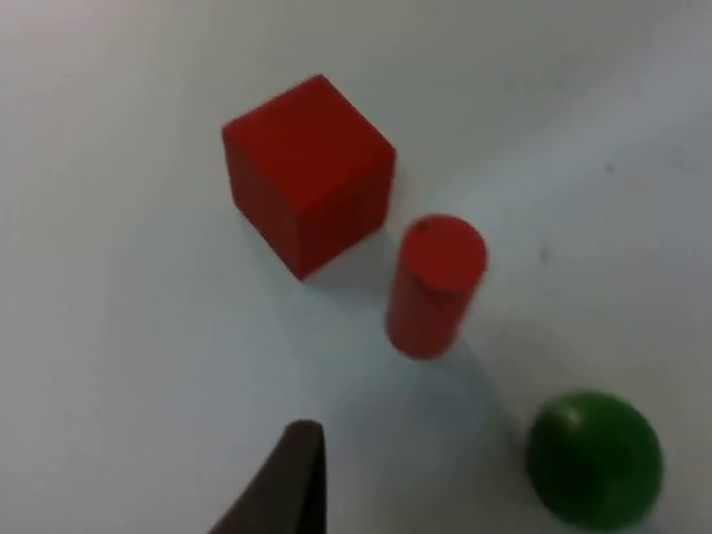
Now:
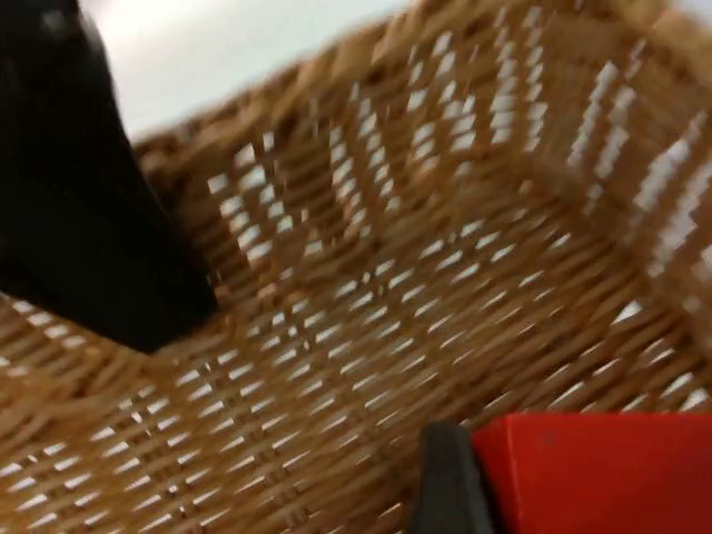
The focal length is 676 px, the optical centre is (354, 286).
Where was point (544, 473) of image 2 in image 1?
moved
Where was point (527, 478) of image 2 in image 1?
moved
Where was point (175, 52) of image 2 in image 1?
out of view
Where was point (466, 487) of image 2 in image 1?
on the gripper
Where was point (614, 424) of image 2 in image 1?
moved
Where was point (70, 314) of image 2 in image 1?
moved
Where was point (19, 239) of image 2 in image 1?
out of view
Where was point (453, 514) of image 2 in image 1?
on the gripper
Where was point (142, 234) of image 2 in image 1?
out of view
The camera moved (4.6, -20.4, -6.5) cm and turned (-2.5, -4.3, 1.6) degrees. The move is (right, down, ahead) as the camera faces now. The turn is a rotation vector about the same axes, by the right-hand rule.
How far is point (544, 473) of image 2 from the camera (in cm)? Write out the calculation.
In image 1: it moved, so can't triangulate
Estimated depth ≈ 9.6 cm
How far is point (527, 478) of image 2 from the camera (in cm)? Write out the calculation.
In image 1: it moved, so can't triangulate
Estimated depth ≈ 9.5 cm
